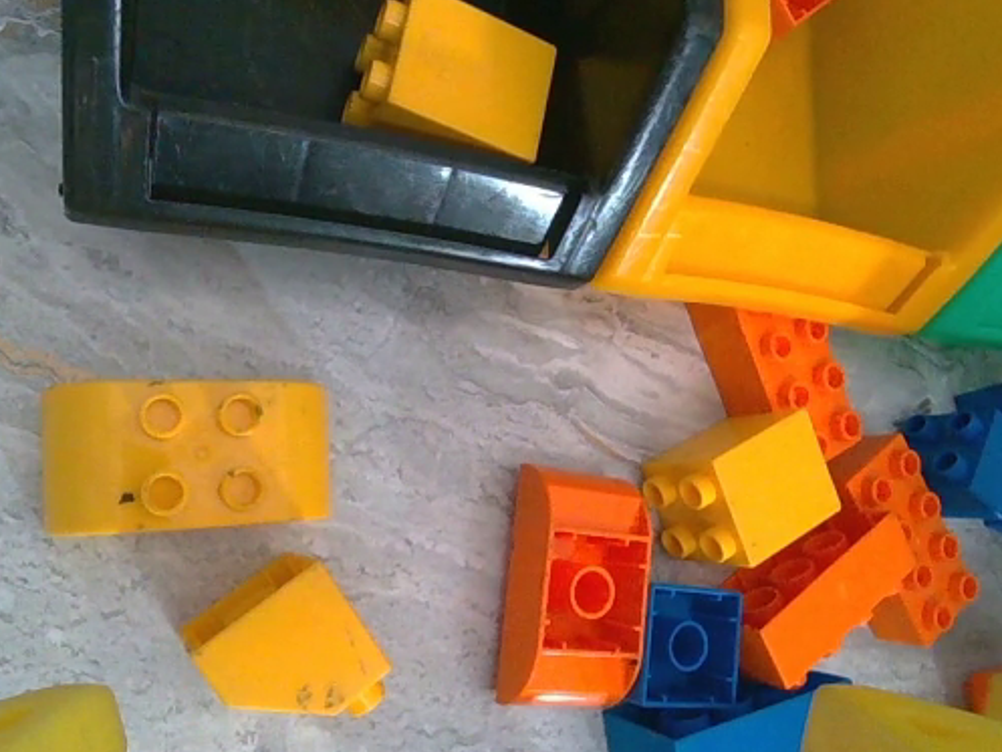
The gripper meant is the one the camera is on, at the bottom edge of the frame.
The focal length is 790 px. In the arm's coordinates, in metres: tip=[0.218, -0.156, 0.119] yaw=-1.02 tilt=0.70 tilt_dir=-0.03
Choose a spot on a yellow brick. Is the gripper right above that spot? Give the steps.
Yellow brick: at (186, 456)
Where the gripper would land: (306, 646)
Gap right in the image ≈ -0.024 m
Gap up in the image ≈ 0.039 m
Image right, in the arm's axes = (cos(yaw), sin(yaw)) = (cos(-1.02), sin(-1.02)) = (0.523, -0.852)
Image up, in the arm's axes = (-sin(yaw), cos(yaw)) = (0.852, 0.523)
Move = gap right × image right + gap up × image up = -0.024 × (0.523, -0.852) + 0.039 × (0.852, 0.523) = (0.021, 0.041) m
Goal = tip + move = (0.218, -0.156) + (0.021, 0.041) = (0.239, -0.115) m
Distance to move = √(0.021² + 0.041²) = 0.046 m
Lined up (within 0.02 m)? 0.046 ≥ 0.02, so no
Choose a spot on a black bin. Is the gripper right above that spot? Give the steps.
Black bin: at (341, 168)
Where the gripper would land: (306, 646)
Gap right in the image ≈ 0.002 m
Gap up in the image ≈ 0.099 m
Image right, in the arm's axes = (cos(yaw), sin(yaw)) = (cos(-1.02), sin(-1.02)) = (0.523, -0.852)
Image up, in the arm's axes = (-sin(yaw), cos(yaw)) = (0.852, 0.523)
Move = gap right × image right + gap up × image up = 0.002 × (0.523, -0.852) + 0.099 × (0.852, 0.523) = (0.085, 0.050) m
Goal = tip + move = (0.218, -0.156) + (0.085, 0.050) = (0.303, -0.106) m
Distance to move = √(0.085² + 0.050²) = 0.099 m
Lined up (within 0.02 m)? 0.099 ≥ 0.02, so no
